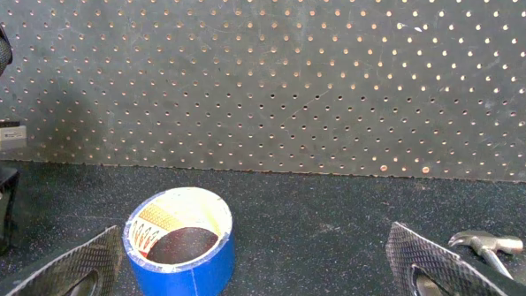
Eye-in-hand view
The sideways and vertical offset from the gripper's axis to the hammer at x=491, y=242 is 21.5 centimeters right and 13.4 centimeters down.
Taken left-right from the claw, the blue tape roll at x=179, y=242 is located 7.7 centimeters left.
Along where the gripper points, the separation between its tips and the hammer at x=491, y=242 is 11.8 centimeters.
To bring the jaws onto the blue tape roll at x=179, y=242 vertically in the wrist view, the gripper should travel 15.1 centimeters down.
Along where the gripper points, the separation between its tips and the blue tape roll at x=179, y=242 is 12.9 centimeters.
